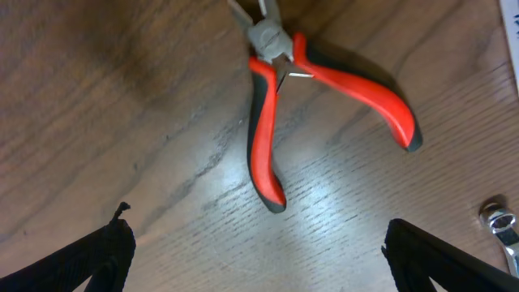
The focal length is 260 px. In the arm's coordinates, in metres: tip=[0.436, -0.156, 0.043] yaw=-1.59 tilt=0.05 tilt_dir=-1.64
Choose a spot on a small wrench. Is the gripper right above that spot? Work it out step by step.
Small wrench: at (496, 216)
Going straight down, the gripper lands at: (253, 180)
Offset right in the picture ≈ 0.146 m
Offset up in the picture ≈ -0.032 m
Picture right, in the arm's axes = (cos(yaw), sin(yaw)) = (cos(-1.59), sin(-1.59)) = (-0.019, -1.000)
Picture up, in the arm's axes = (-sin(yaw), cos(yaw)) = (1.000, -0.019)
Move = offset right * picture right + offset up * picture up = 0.146 * (-0.019, -1.000) + (-0.032) * (1.000, -0.019) = (-0.035, -0.145) m
Target = tip + move = (0.436, -0.156) + (-0.035, -0.145) = (0.401, -0.301) m
Distance to move = sqrt((-0.035)^2 + (-0.145)^2) = 0.149 m
Lined up (within 0.02 m)? 0.149 >= 0.02, so no
